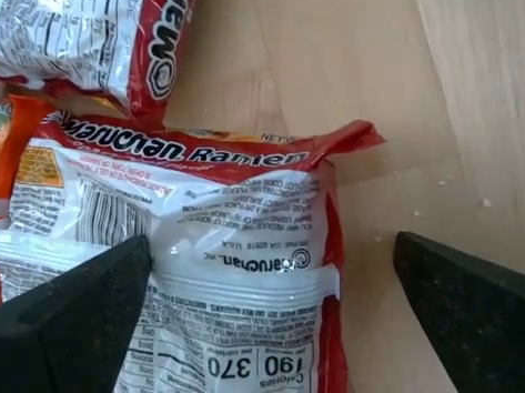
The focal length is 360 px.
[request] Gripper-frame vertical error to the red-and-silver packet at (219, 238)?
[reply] 1 centimetre up
